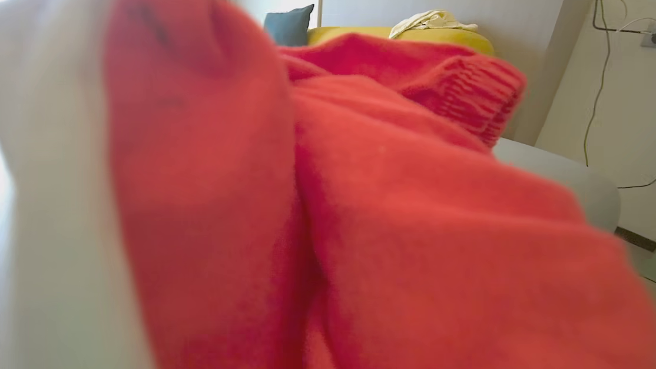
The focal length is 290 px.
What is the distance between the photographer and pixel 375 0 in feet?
4.942

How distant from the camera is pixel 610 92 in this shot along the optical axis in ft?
3.193

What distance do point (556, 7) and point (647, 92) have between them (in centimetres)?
39.5

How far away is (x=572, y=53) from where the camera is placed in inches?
39.08

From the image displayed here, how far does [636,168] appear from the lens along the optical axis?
95.3 cm

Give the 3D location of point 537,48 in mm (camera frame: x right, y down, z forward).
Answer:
(679, -441, 956)

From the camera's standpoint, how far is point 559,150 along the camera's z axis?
1103mm

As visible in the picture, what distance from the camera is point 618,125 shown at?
0.972 m

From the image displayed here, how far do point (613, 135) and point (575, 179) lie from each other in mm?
594

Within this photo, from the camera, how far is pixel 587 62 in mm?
991

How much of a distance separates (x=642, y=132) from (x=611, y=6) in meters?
0.417

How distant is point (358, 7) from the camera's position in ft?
5.311

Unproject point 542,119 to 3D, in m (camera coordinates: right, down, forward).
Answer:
(0.786, -0.237, 1.086)

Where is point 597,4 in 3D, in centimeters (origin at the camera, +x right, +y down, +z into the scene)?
(87.7, -58.8, 93.8)

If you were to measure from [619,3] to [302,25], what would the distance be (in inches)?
51.80

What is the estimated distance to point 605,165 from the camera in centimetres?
101.7

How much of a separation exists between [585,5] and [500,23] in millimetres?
242

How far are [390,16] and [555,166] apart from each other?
1121 mm
